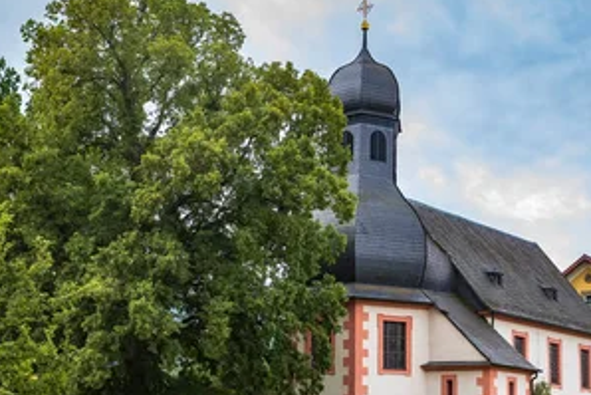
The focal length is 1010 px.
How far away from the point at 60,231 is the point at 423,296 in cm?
1232

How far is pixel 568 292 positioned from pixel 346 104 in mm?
15109

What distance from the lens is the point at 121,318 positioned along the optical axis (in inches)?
917

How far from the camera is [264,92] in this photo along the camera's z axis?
25.6 metres

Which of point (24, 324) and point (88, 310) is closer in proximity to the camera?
point (24, 324)

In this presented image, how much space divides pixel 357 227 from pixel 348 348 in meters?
3.89

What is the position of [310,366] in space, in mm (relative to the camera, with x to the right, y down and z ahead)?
(417, 4725, 28177)

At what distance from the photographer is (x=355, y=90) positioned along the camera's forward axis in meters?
34.8

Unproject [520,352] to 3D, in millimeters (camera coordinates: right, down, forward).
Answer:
(8101, 5566, 36164)

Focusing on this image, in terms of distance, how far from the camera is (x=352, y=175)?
33.8 metres

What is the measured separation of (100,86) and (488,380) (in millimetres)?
14537

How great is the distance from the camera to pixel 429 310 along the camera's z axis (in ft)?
106

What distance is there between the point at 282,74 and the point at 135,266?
692 cm

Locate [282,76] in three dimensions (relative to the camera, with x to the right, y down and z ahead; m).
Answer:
(-0.34, -3.20, 27.01)

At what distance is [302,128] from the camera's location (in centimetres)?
2626

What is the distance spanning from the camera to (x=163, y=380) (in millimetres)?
25770

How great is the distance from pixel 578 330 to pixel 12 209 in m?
24.3

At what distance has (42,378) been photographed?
1344cm

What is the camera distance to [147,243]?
23.6 meters

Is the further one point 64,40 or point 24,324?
point 64,40

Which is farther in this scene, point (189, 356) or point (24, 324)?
point (189, 356)
